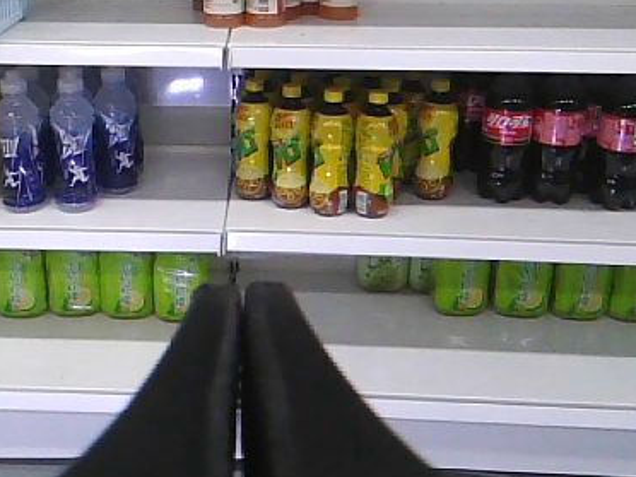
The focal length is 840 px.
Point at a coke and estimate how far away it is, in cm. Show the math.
Pixel: (508, 101)
Edges: (483, 136), (529, 140)
Size in the image = √((529 − 483)² + (140 − 136)²) = 46 px
Real size ≈ 7.2 cm
Depth = focal length × real size / size in the image = 840 × 7.2 / 46 = 131.5 cm
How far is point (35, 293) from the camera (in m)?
1.54
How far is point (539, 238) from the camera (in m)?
1.29
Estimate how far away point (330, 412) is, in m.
0.08
